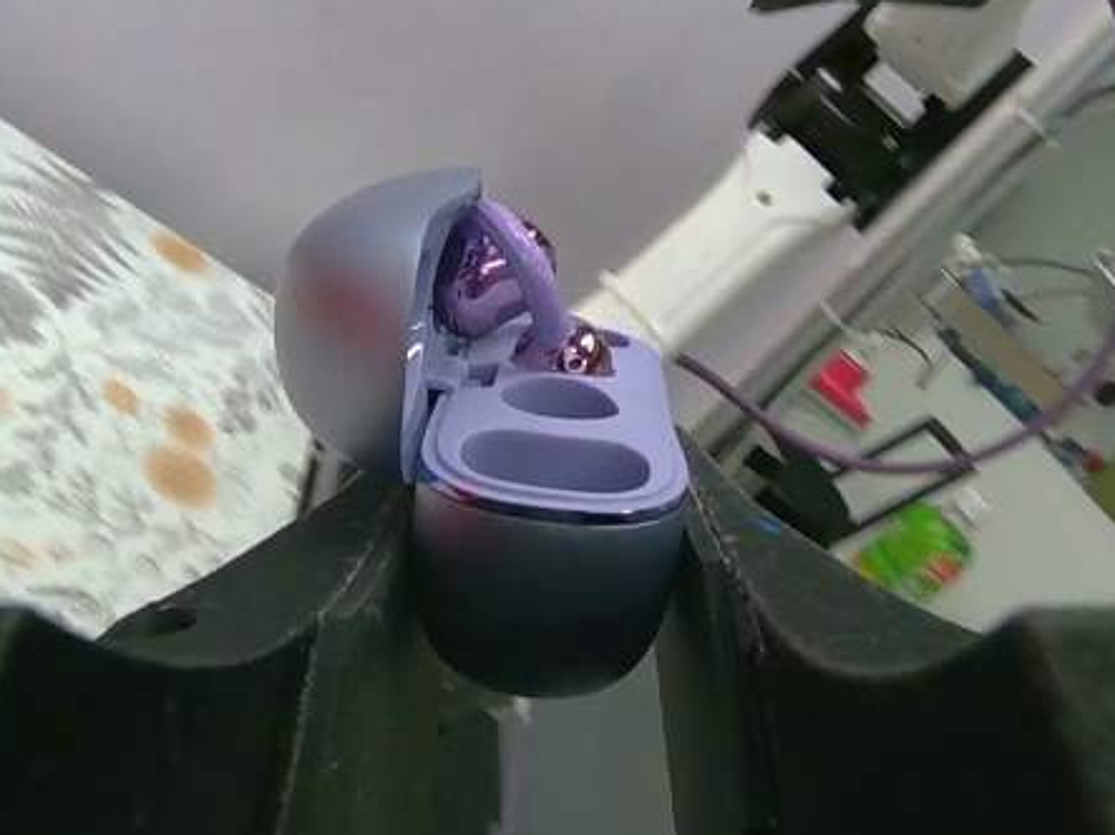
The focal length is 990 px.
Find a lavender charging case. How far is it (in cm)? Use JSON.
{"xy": [547, 479], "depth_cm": 9.8}
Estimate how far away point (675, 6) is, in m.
0.691
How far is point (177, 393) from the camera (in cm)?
54.8
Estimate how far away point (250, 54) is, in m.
0.677
